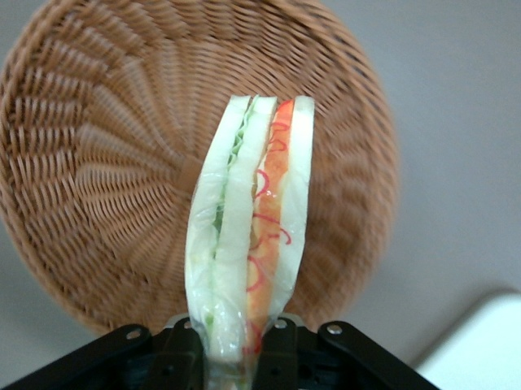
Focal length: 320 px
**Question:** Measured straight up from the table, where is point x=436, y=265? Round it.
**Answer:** about 0 centimeters

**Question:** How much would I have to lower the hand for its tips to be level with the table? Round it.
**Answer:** about 12 centimeters

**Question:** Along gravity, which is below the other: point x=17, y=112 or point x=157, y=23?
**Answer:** point x=157, y=23

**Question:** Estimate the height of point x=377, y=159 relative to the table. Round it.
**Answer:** about 6 centimeters

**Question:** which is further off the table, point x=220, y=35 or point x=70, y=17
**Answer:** point x=70, y=17

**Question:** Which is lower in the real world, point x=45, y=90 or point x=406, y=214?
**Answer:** point x=406, y=214

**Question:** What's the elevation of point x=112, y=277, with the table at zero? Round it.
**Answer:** about 2 centimeters

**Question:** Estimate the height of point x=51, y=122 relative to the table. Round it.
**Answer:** about 3 centimeters

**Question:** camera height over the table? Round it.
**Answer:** about 27 centimeters

